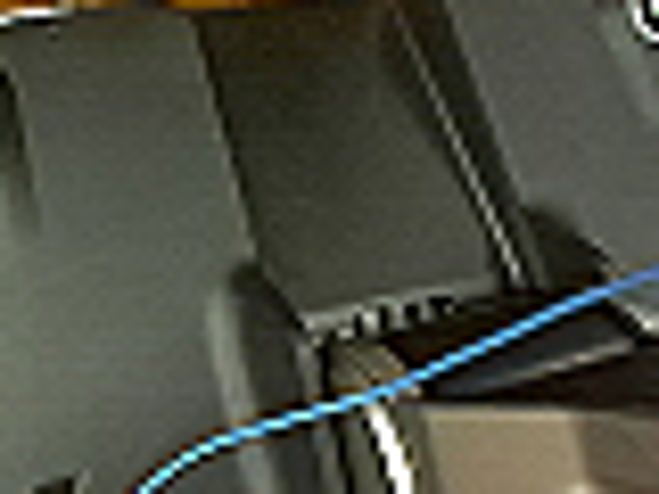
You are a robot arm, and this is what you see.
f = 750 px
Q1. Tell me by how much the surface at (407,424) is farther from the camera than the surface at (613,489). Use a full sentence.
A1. How much farther the surface at (407,424) is than the surface at (613,489) from the camera: 8.8 centimetres.

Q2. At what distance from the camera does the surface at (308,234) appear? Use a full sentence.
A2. The camera is separated from the surface at (308,234) by 49.2 centimetres.

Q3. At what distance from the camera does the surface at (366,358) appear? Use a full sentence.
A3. Looking through the camera, the surface at (366,358) is about 38.8 centimetres away.

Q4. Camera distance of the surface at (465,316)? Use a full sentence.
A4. In this image, the depth of the surface at (465,316) is roughly 43.4 centimetres.

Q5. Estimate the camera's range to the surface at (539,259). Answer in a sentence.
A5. The distance between the camera and the surface at (539,259) comes out to 52.3 centimetres.

